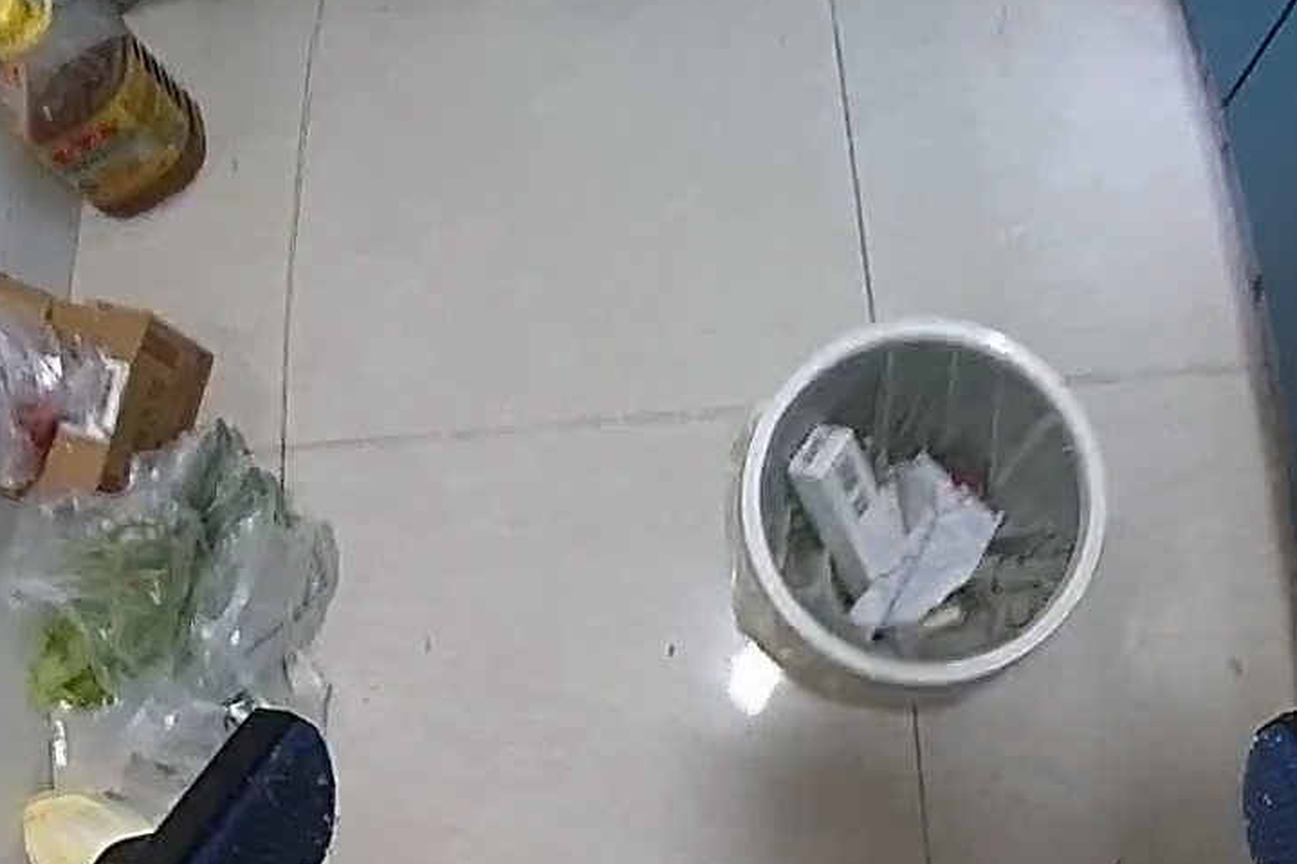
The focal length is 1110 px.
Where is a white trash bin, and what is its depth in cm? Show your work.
Pixel: (929, 385)
Edges: (918, 320), (918, 702)
Size in the image = 702 - 320 = 382 px
Physical size ~ 26.5 cm
Depth = focal length * physical size / size in the image = 1110 * 26.5 / 382 = 77.0 cm
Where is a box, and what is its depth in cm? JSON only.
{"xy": [157, 368], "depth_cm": 94.7}
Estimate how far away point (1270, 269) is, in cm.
94.1
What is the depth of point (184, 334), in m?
1.065
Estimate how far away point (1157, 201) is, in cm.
107.8
